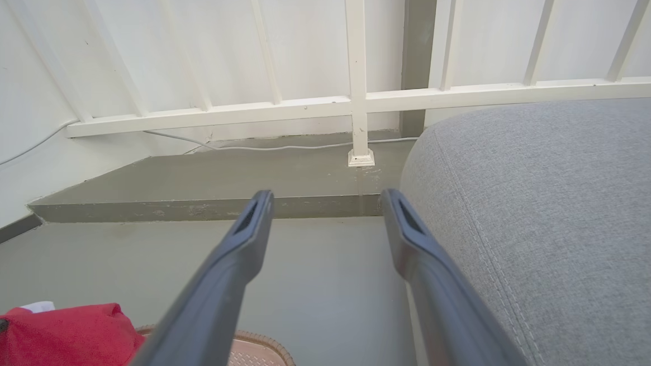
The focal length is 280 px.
Work out how far point (61, 240) is from the camera's viewpoint.
A. 29.5 inches
B. 14.4 inches
Answer: A. 29.5 inches
Find the depth of point (479, 255).
A. 4.0 inches
B. 8.9 inches
C. 6.0 inches
D. 2.7 inches
Answer: B. 8.9 inches
Which one is more distant from the lens: point (364, 354) or point (478, 118)?
A. point (478, 118)
B. point (364, 354)
Answer: B. point (364, 354)
